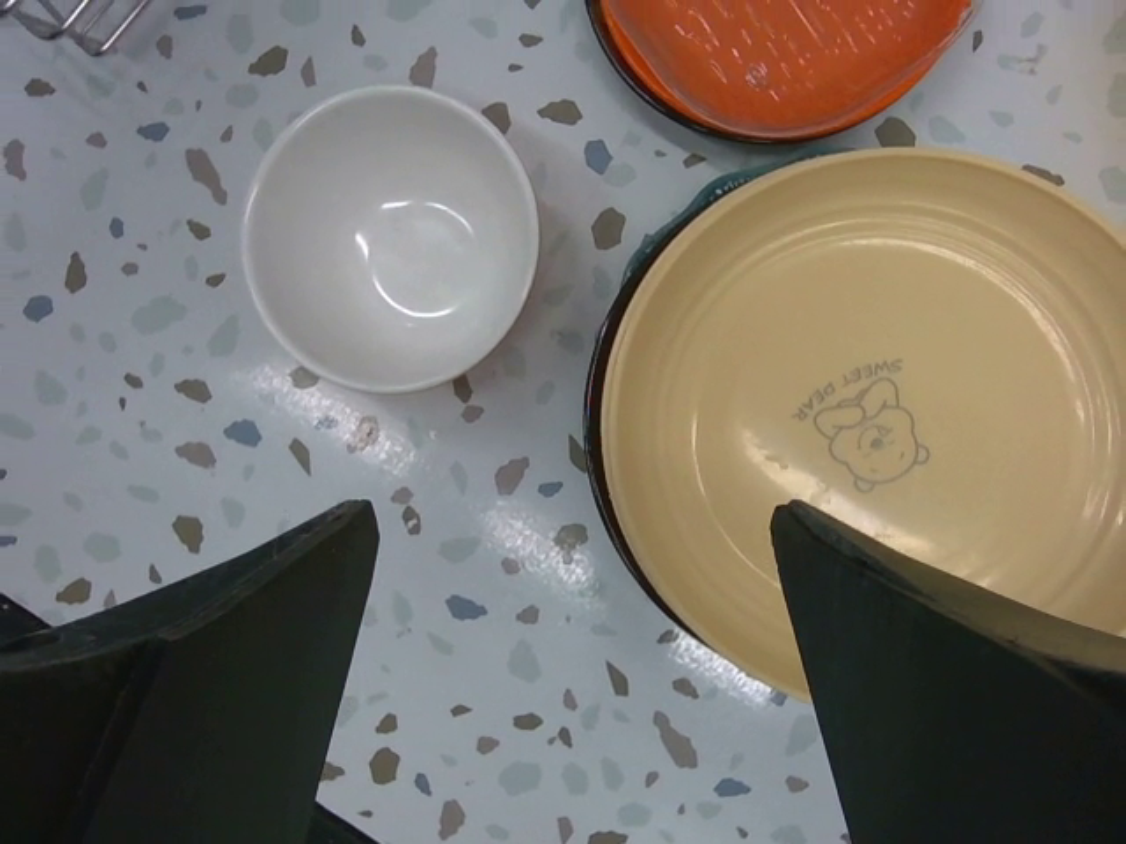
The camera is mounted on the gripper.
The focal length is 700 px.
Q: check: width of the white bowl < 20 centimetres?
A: yes
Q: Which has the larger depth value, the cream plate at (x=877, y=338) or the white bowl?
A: the white bowl
